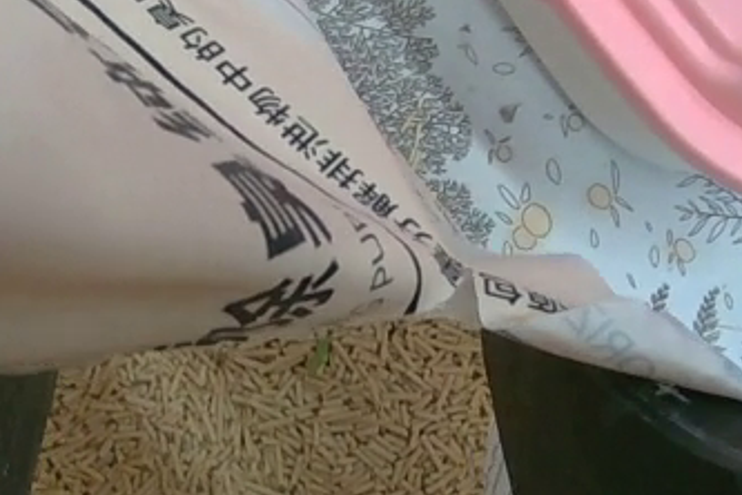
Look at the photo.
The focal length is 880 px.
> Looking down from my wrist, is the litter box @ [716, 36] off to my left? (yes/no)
No
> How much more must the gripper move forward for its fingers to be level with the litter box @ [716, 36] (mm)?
Around 77 millimeters
